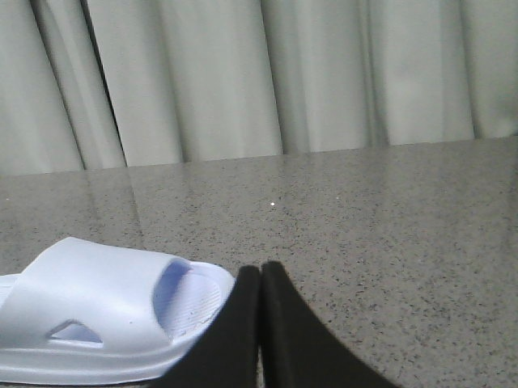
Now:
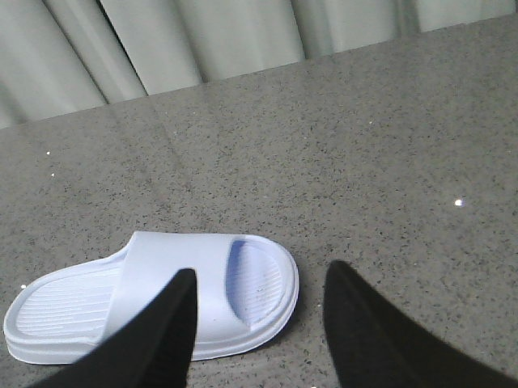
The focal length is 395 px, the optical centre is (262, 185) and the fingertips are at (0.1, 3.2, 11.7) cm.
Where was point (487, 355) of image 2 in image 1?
out of view
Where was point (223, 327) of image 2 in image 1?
[140, 334]
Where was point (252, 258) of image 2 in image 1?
[193, 285]
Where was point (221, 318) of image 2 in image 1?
[139, 322]
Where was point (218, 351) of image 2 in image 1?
[127, 371]
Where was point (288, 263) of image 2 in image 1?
[230, 283]
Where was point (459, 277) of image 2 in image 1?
[418, 321]
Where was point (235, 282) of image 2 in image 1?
[168, 307]
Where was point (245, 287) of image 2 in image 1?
[178, 311]
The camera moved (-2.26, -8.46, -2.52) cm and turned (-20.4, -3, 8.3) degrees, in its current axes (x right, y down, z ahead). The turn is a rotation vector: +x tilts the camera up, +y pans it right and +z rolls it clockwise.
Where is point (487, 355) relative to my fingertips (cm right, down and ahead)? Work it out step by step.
Same point in image 1: out of view, so can't triangulate
Depth: about 23.5 cm
Right of the camera = (x - centre x) * depth / focal length = (487 - 262) * 23.5 / 395 = 13.4 cm
Down from the camera = (y - centre y) * depth / focal length = (355 - 185) * 23.5 / 395 = 10.1 cm
From the fingertips = (right, down, depth) - fingertips = (13.4, 10.1, 23.5) - (0.1, 3.2, 11.7) = (13.3, 6.9, 11.8) cm
Between the fingers? no
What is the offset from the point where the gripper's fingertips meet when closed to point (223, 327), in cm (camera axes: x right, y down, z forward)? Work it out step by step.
Same point in image 1: (140, 334)
Lens distortion: small
Corrected for the turn = (140, 334) rotated by (20.4, 3, -8.3) degrees = (181, 199)
Parallax in y = 199 - 327 = -128 px
Pixels from centre = 199 - 185 = 14 px
Depth = (focal length * move down - pixels from centre * move ahead) / parallax = (395 * (-8.46) - 14 * (-2.52)) / (-128) = (-3341.7 - (-35.28)) / (-128) = -3306.42 / (-128) = 25.8 cm
Right of the camera = (x - centre x) * depth / focal length = (223 - 262) * 25.8 / 395 = -2.5 cm
Down from the camera = (y - centre y) * depth / focal length = (327 - 185) * 25.8 / 395 = 9.3 cm
From the fingertips = (right, down, depth) - fingertips = (-2.5, 9.3, 25.8) - (0.1, 3.2, 11.7) = (-2.6, 6.1, 14.1) cm
Between the fingers? no
